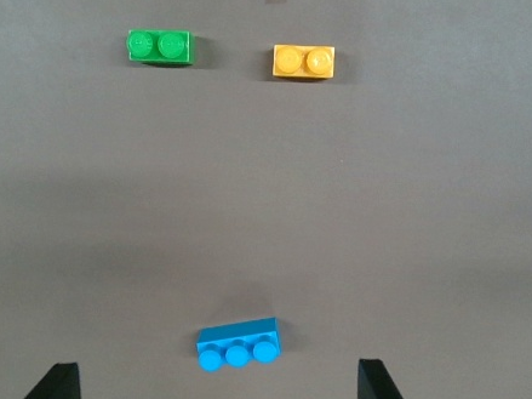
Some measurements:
Of the green brick near x=152, y=46 or the block near x=240, y=343, which would a right-moving sweep hit last?
the block
In the picture, if the green brick near x=152, y=46 slid a little to the left, would the sideways gap between the green brick near x=152, y=46 and the block near x=240, y=343 widen?
yes
